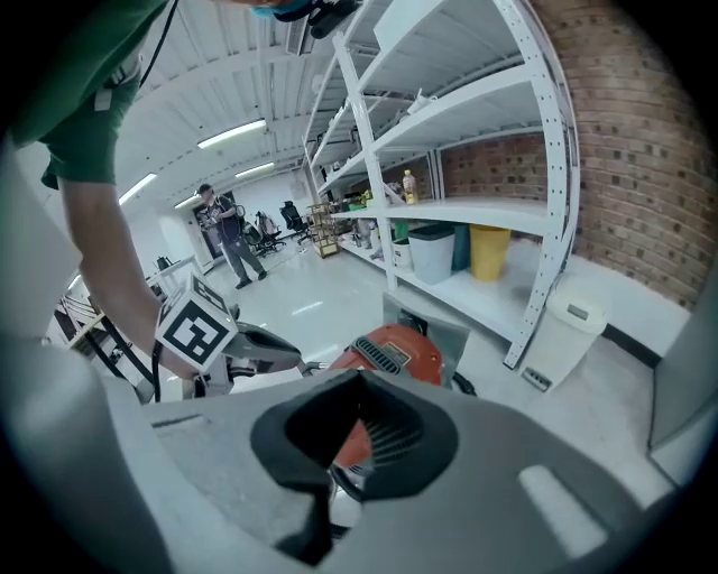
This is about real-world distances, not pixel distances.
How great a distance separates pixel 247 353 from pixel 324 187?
94.20 inches

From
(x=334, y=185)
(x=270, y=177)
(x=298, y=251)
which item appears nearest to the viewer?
(x=334, y=185)

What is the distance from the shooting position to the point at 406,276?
1101 mm

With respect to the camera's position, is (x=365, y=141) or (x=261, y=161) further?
(x=261, y=161)

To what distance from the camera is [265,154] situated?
382.9 cm

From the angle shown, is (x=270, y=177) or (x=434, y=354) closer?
(x=434, y=354)

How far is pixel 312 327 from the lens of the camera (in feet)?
3.761

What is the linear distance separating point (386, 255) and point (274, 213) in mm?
5994

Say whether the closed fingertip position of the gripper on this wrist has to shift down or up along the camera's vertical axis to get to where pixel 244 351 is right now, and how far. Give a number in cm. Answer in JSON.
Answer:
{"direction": "down", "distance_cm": 2.9}

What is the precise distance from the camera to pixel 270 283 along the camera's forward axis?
2.206 meters

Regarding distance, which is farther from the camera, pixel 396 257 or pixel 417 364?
pixel 396 257

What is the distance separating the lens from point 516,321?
1.796 feet

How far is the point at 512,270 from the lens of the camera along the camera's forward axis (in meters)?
0.838

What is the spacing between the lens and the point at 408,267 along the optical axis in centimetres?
108.0

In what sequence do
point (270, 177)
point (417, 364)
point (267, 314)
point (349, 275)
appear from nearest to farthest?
point (417, 364)
point (267, 314)
point (349, 275)
point (270, 177)

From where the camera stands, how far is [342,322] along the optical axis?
1.127m

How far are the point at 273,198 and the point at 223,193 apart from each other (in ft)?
6.409

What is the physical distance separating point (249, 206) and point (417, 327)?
6.991 meters

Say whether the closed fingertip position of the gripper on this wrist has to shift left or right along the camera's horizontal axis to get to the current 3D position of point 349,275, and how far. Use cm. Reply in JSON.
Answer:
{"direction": "left", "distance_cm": 12.1}

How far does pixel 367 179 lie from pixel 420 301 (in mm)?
1962

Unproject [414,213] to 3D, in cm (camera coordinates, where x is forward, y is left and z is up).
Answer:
(80.7, -27.2, 36.9)

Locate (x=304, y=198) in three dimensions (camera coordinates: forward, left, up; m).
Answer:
(5.846, 2.166, 3.295)

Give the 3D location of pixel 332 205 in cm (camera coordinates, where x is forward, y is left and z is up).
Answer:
(209.0, 38.1, 105.3)

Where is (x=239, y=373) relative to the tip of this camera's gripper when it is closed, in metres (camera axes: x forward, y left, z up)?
(0.076, 0.157, -0.066)

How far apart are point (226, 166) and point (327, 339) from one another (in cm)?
571.1

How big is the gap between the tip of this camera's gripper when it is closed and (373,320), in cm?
98.6

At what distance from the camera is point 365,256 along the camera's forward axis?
167.0 centimetres
